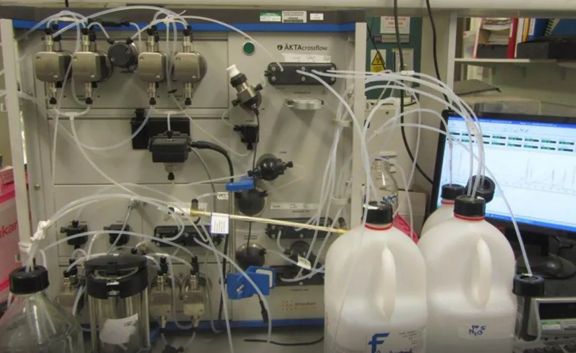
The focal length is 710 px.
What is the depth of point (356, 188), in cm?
96.2
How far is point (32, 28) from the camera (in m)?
0.942
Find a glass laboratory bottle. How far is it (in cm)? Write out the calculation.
Position in the image: (384, 183)
Opposite edges: (377, 158), (392, 213)
Span in pixels = √((392 - 377)² + (213 - 158)²) = 57 px
Actual span ≈ 9.8 cm
Depth = focal length × actual span / span in pixels = 710 × 9.8 / 57 = 122.1 cm
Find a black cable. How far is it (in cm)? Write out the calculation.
Position in the image: (226, 238)
Opposite edges: (214, 143), (221, 327)
Span in pixels = √((221 - 214)² + (327 - 143)²) = 184 px
Actual span ≈ 25.1 cm
Depth = focal length × actual span / span in pixels = 710 × 25.1 / 184 = 96.9 cm
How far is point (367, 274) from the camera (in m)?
0.822
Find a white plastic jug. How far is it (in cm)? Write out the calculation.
Position in the image: (444, 207)
Opposite edges: (421, 237), (458, 185)
Span in pixels = √((458 - 421)² + (237 - 185)²) = 64 px
Actual span ≈ 8.5 cm
Depth = focal length × actual span / span in pixels = 710 × 8.5 / 64 = 94.3 cm
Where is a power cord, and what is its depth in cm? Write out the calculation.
Position in the image: (249, 224)
Opposite edges: (255, 111), (265, 322)
Span in pixels = √((265 - 255)² + (322 - 111)²) = 211 px
Actual span ≈ 30.2 cm
Depth = focal length × actual span / span in pixels = 710 × 30.2 / 211 = 101.6 cm
